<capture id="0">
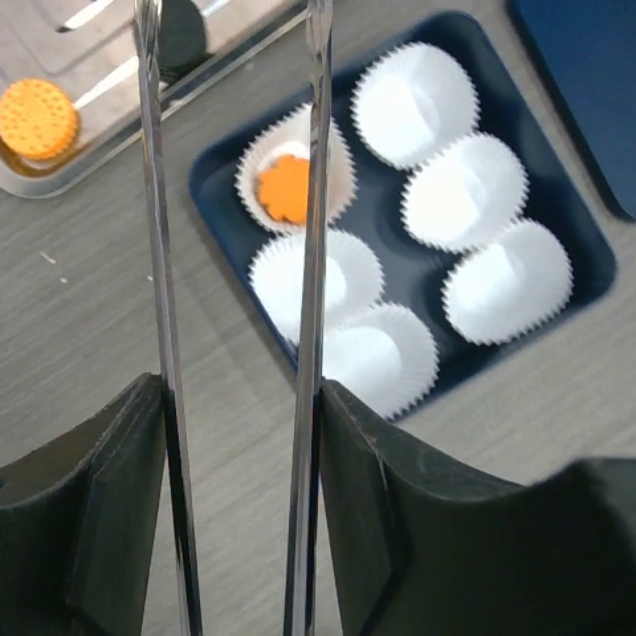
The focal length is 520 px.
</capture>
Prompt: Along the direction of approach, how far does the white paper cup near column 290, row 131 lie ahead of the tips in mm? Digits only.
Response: 205

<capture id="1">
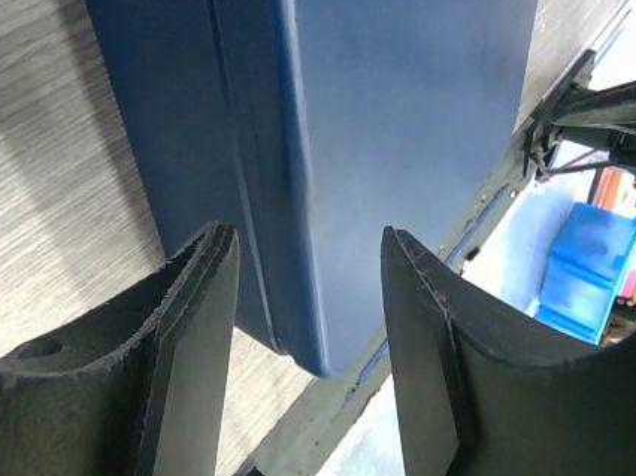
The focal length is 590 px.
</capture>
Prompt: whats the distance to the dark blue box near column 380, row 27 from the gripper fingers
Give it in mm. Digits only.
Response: 59

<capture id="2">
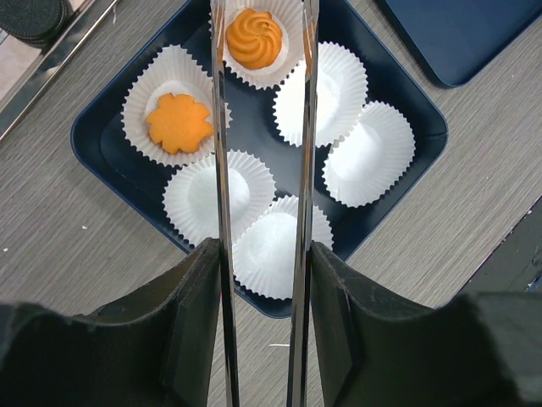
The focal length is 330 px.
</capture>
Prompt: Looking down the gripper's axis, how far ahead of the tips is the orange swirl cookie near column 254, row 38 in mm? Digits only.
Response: 162

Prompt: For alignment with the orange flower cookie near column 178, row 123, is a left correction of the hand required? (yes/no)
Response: yes

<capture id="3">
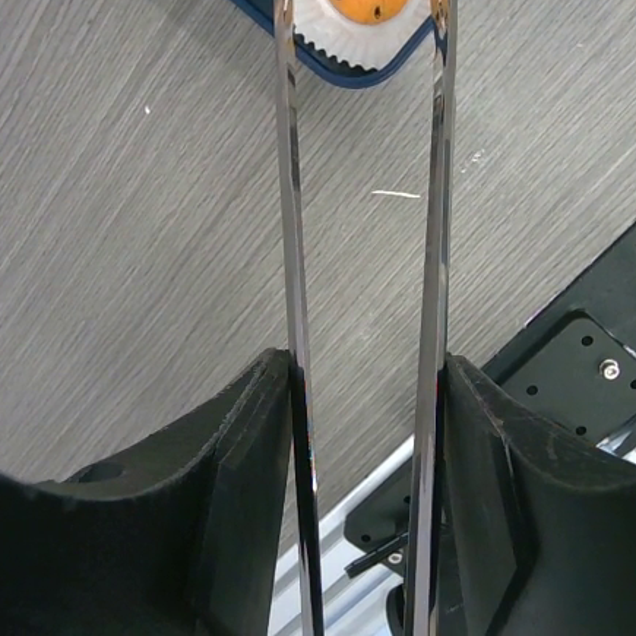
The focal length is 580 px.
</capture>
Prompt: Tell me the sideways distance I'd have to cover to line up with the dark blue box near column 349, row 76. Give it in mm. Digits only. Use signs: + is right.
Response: -6

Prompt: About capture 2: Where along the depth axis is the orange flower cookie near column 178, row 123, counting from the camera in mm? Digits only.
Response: 234

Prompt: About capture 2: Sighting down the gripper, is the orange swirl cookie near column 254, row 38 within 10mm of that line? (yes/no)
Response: no

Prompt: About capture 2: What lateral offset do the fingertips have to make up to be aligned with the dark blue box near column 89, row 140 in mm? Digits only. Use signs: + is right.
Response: -114

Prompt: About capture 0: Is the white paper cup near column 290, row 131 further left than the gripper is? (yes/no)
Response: no

